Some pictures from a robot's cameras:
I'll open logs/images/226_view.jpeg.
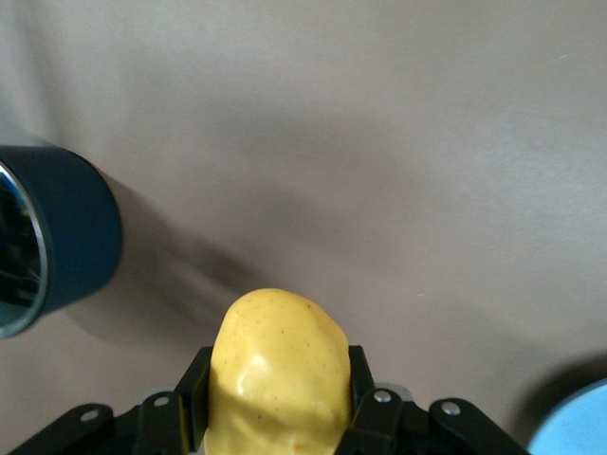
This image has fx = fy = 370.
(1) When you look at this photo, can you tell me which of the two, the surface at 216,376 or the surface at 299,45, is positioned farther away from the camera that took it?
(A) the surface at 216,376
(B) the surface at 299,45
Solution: (B)
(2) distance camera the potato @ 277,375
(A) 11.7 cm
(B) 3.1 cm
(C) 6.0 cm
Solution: (A)
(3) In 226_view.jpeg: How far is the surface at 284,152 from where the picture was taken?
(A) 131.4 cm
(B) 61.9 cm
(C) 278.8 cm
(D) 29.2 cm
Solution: (D)
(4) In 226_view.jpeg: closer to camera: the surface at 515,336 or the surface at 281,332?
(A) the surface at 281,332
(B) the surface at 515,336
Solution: (A)
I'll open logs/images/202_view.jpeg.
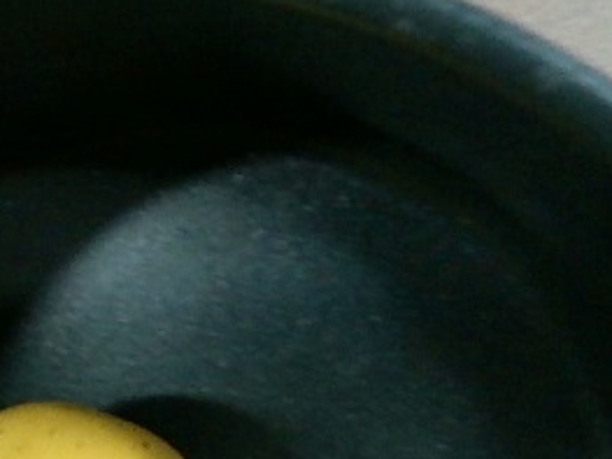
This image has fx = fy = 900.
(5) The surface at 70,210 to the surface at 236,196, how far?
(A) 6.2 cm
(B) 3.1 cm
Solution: (B)
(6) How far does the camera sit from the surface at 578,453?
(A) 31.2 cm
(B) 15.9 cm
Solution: (B)
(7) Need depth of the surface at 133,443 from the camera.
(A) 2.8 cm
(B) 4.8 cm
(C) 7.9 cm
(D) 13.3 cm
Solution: (D)
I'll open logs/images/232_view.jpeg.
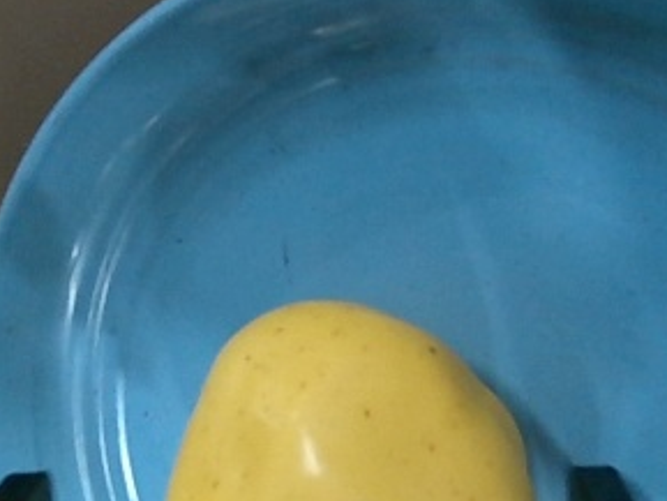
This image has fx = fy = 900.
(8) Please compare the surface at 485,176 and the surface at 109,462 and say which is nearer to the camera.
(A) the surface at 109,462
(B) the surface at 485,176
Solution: (B)
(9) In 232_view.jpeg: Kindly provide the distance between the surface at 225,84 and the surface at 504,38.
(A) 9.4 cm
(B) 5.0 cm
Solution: (B)
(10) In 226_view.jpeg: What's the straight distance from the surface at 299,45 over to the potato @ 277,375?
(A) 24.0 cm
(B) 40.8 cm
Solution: (A)
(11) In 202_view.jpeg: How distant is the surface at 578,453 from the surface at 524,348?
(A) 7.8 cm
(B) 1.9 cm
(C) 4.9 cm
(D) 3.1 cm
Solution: (B)
